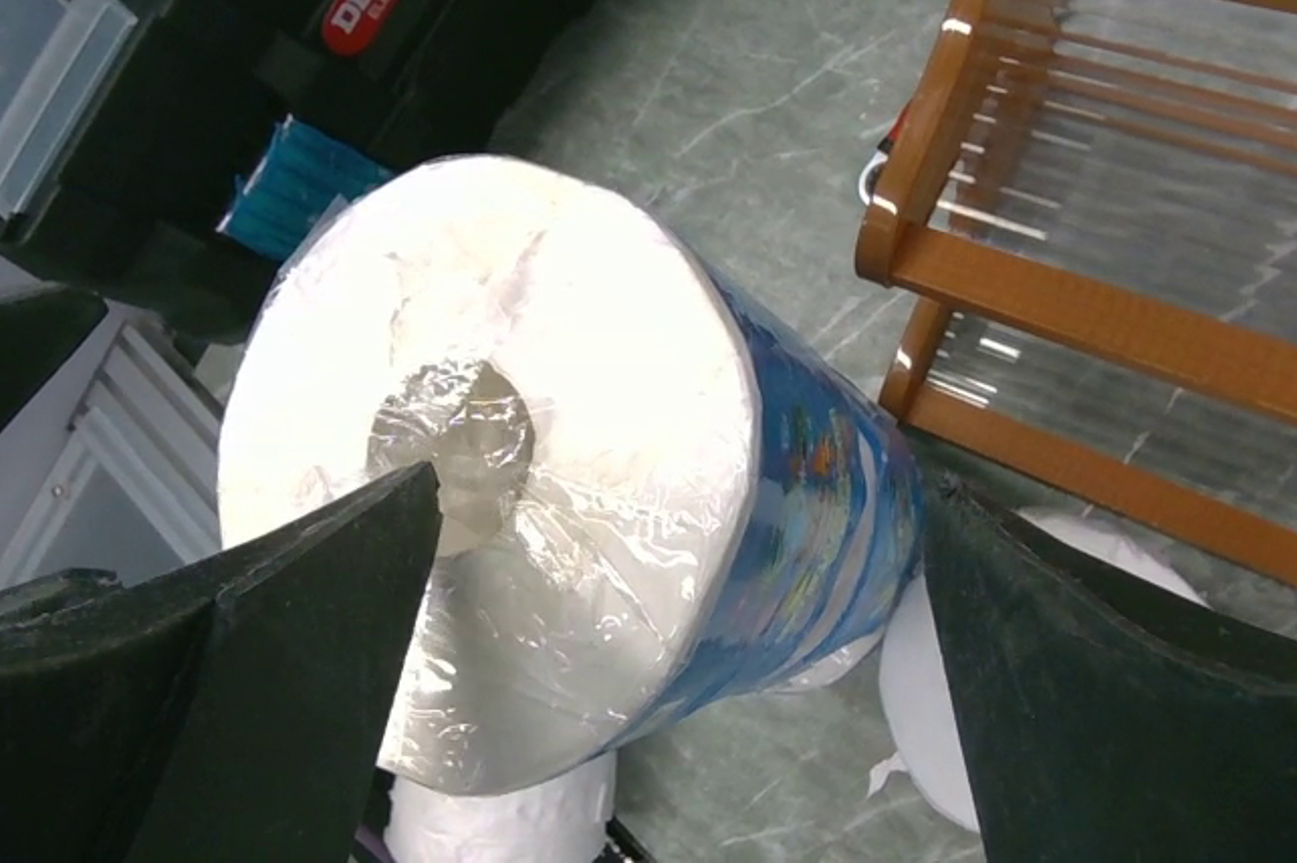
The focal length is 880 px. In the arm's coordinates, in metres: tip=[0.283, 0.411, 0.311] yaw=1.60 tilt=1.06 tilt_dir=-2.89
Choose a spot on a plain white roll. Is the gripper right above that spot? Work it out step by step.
Plain white roll: pixel (537, 823)
Going straight down, the gripper lands at: (671, 484)
Error right in the image ≈ -0.159 m
Error up in the image ≈ -0.141 m
Image right, in the arm's axes = (cos(yaw), sin(yaw)) = (cos(1.60), sin(1.60)) = (-0.029, 1.000)
Image up, in the arm's axes = (-sin(yaw), cos(yaw)) = (-1.000, -0.029)
Move = error right · image right + error up · image up = -0.159 · (-0.029, 1.000) + (-0.141) · (-1.000, -0.029) = (0.146, -0.155) m
Target = tip + move = (0.283, 0.411) + (0.146, -0.155) = (0.429, 0.256) m
Length of the move = √(0.146² + (-0.155)²) = 0.213 m
Lined up (within 0.02 m)? 0.213 ≥ 0.02, so no
